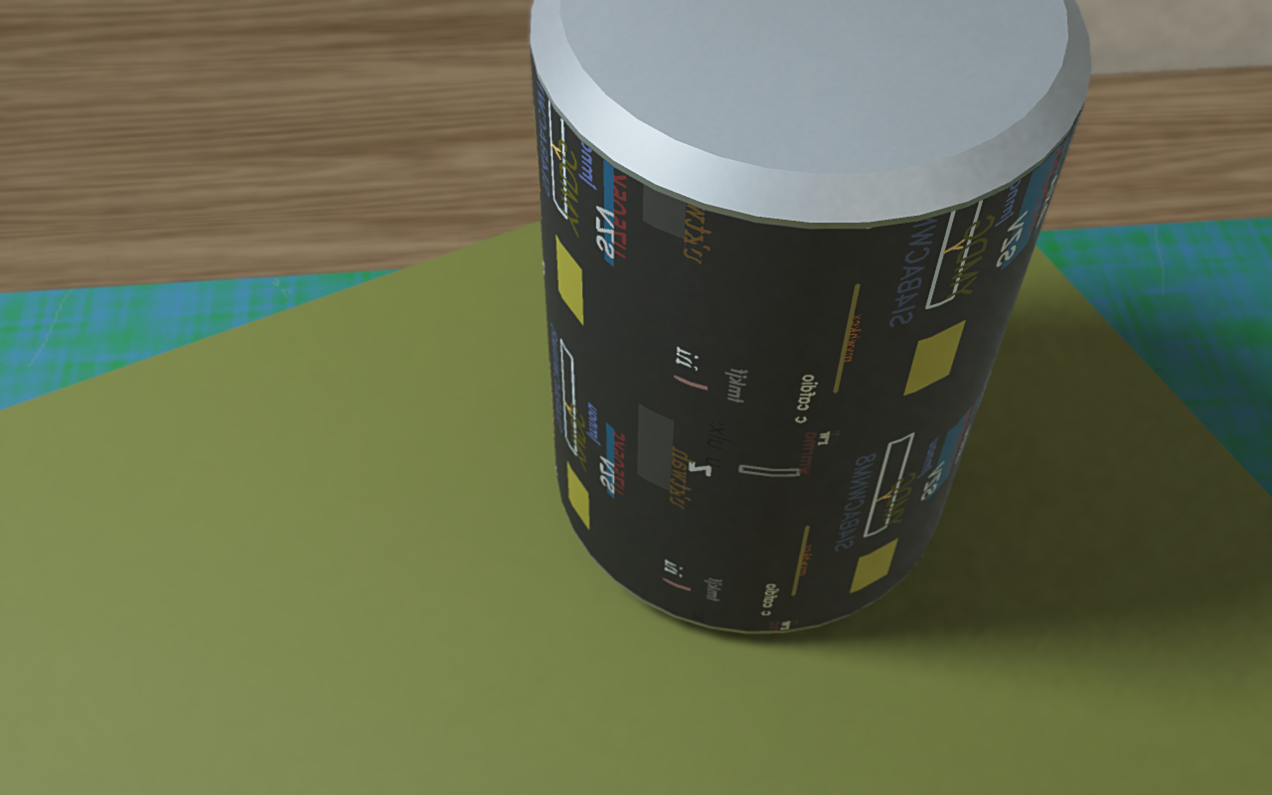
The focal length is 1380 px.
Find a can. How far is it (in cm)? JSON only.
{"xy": [784, 277], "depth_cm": 16.9}
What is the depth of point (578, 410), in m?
0.219
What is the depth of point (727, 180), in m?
0.161
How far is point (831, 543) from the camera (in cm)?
21.9
